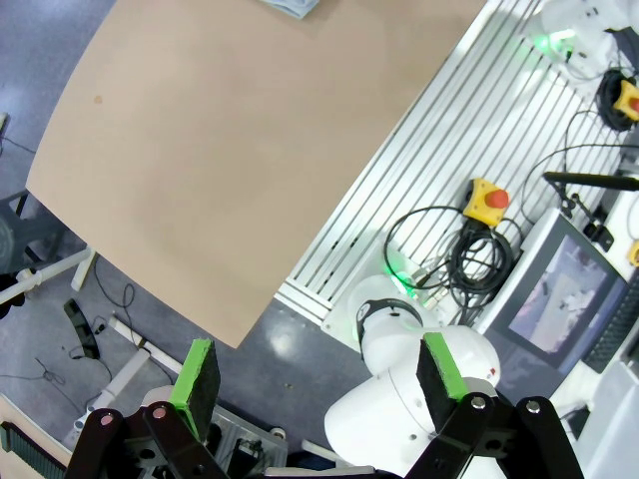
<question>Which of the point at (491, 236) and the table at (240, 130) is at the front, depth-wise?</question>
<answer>table at (240, 130)</answer>
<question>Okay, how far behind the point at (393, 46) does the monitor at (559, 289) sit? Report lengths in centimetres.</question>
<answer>17.5</answer>
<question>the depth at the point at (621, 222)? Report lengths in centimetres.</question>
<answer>68.1</answer>
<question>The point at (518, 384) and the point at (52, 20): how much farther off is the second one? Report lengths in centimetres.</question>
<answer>50.2</answer>
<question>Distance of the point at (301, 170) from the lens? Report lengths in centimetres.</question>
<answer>59.3</answer>
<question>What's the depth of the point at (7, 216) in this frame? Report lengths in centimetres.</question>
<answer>115.9</answer>
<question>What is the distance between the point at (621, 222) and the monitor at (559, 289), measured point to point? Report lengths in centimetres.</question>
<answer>26.0</answer>
